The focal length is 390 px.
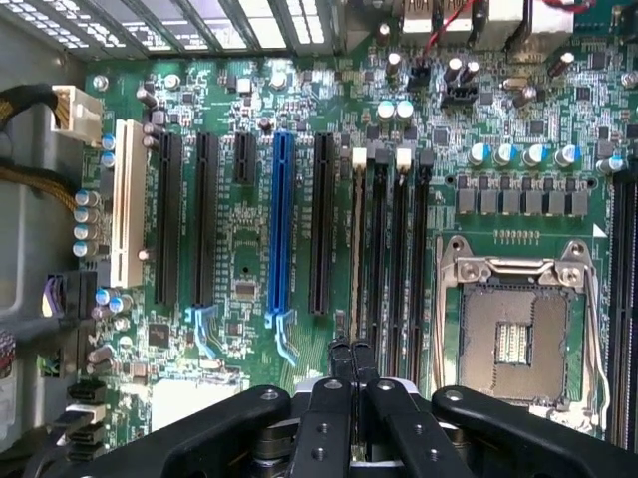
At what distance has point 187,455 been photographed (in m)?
0.08

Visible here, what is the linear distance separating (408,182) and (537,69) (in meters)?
0.08

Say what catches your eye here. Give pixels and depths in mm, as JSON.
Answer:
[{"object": "empty processor socket", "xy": [514, 334], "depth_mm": 190}, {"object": "ram", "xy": [357, 250], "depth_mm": 193}]

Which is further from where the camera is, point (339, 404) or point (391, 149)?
point (391, 149)

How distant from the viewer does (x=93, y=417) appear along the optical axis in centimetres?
20.8

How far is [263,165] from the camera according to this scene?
8.11 inches

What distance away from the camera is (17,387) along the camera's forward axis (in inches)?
7.64

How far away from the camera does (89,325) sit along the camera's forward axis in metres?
0.21

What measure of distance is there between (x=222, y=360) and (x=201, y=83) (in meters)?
0.15

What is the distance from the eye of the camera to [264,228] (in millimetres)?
206

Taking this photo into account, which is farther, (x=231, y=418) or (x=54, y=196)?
(x=54, y=196)

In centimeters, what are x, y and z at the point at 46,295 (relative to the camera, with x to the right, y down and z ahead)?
(-12.8, 2.4, 18.3)

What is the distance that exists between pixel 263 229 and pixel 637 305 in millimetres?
184

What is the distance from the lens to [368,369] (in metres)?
0.13

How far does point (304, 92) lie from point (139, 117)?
0.299 ft

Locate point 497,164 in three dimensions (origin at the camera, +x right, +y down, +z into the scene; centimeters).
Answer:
(8.8, -3.9, 19.2)

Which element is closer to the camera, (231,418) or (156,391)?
(231,418)

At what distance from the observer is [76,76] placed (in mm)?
215
